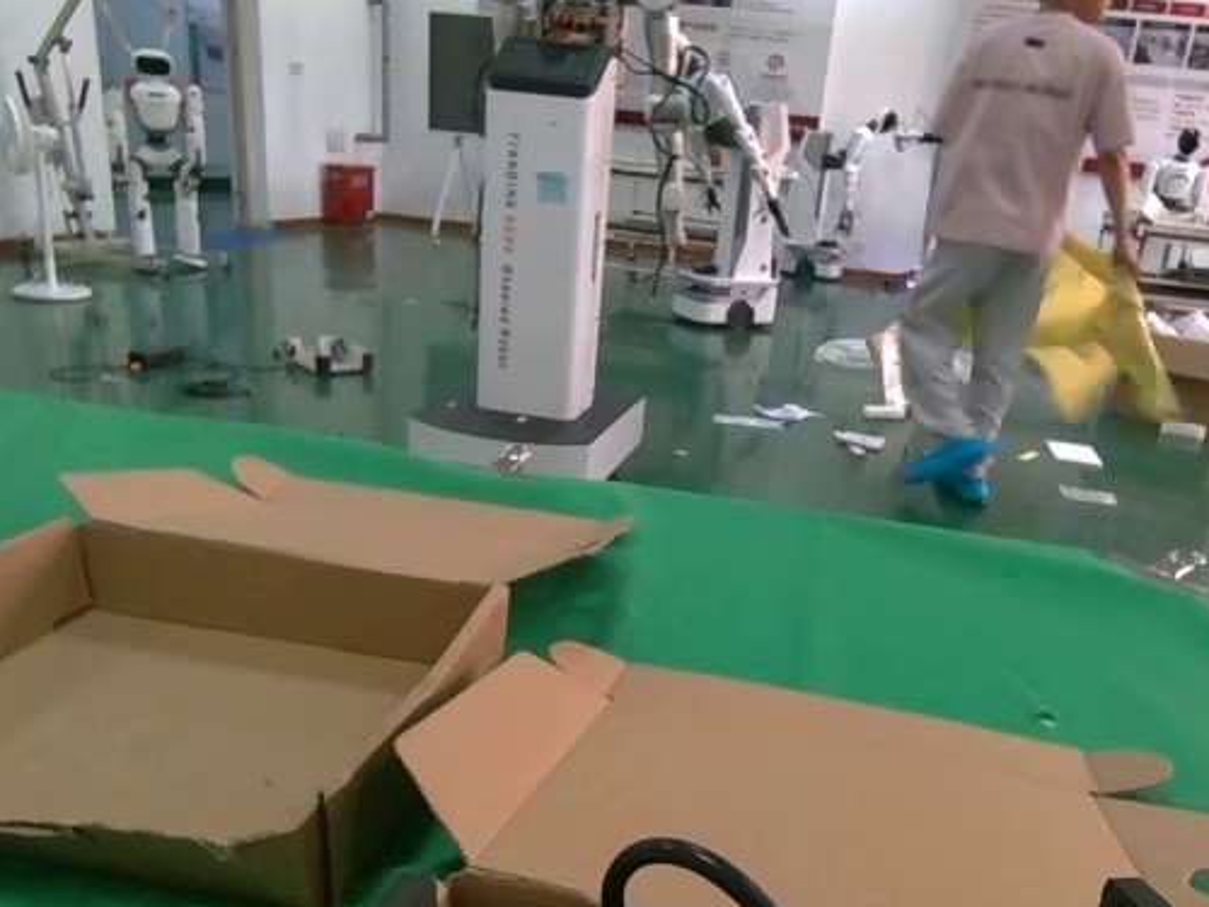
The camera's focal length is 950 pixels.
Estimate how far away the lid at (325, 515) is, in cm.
56.6
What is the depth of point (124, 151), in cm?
533.6
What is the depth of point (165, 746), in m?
0.417
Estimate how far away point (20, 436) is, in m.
0.763
